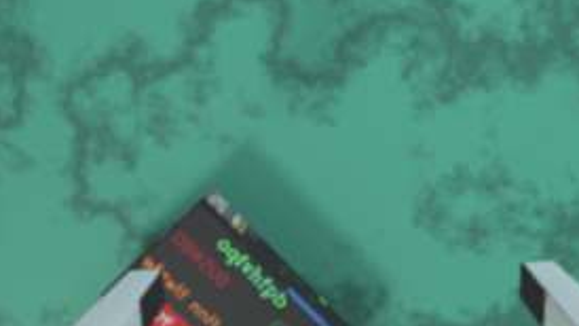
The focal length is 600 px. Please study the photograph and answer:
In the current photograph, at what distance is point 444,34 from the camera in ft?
0.653

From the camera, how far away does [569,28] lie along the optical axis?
0.643 ft

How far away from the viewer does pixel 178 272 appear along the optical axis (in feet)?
0.633

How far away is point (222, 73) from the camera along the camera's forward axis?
0.206 meters

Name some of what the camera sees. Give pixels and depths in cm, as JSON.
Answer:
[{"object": "box", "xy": [244, 314], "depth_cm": 19.4}]

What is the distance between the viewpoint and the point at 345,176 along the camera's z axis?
0.209 m
